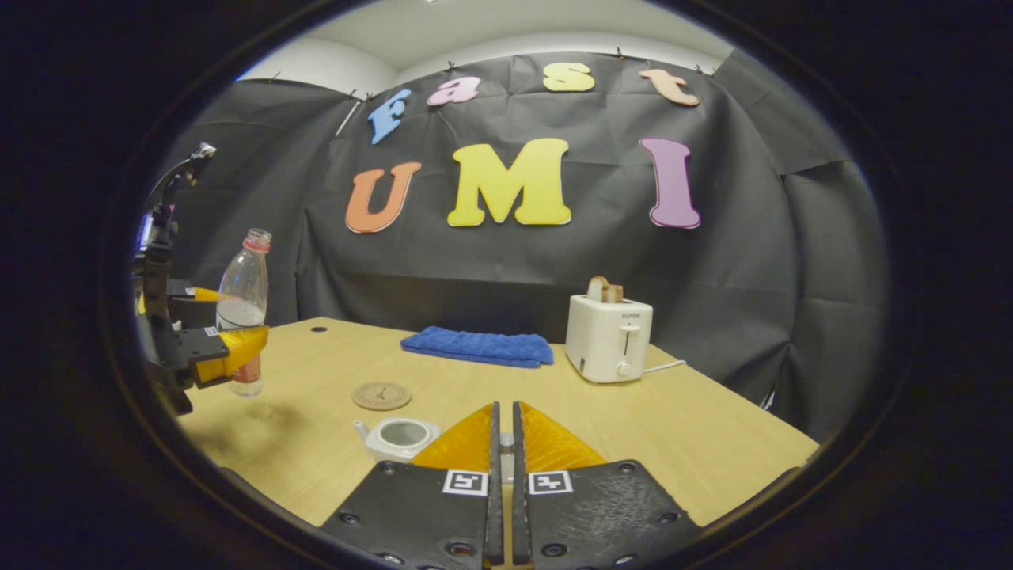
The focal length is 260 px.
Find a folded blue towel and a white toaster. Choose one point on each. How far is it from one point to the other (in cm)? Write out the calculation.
Folded blue towel: at (475, 347), depth: about 64.4 cm
White toaster: at (608, 339), depth: about 43.9 cm
Difference in the image plane: about 26.1 cm
Depth difference = 64.4 - 43.9 = 20.5 cm
Distance = sqrt(difference in the image plane^2 + depth difference^2) = sqrt(26.1^2 + 20.5^2) = 33.2 cm
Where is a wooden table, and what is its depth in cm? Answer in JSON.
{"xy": [697, 443], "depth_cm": 22.0}
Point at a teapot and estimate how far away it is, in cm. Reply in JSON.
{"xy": [397, 435], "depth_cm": 19.8}
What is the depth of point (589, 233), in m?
0.638
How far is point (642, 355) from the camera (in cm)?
43.3
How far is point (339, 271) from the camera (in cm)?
81.0
